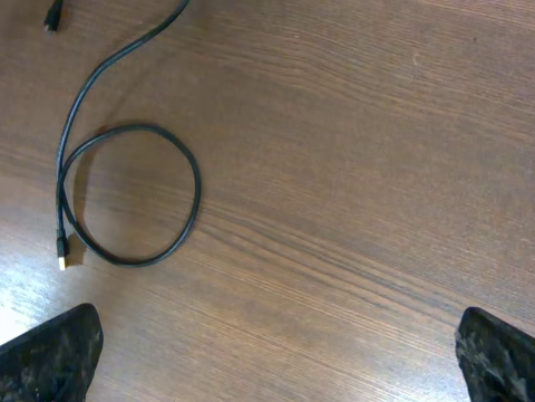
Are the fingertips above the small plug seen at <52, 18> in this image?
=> No.
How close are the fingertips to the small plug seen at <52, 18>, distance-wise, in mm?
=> Estimated at 436 millimetres.
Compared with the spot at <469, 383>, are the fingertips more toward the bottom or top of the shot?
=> The fingertips are nearer the top of the shot than the spot at <469, 383>.
